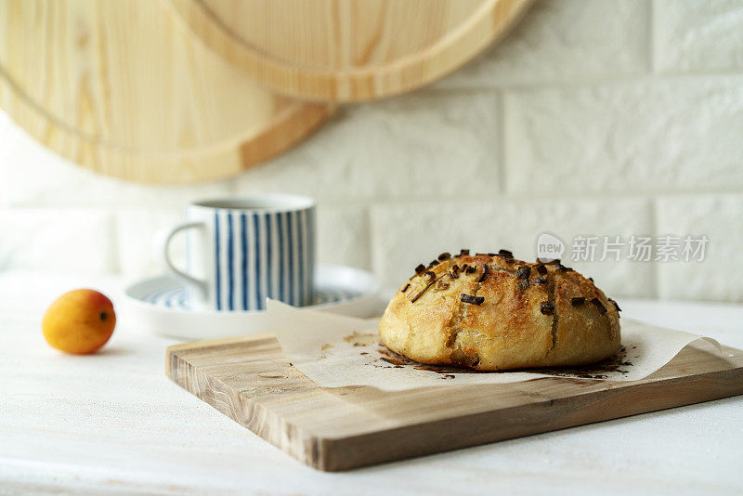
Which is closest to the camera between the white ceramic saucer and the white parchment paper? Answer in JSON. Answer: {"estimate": "white parchment paper"}
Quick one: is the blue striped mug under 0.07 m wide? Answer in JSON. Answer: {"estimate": false}
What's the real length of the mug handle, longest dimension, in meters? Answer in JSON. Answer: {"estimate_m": 0.049}
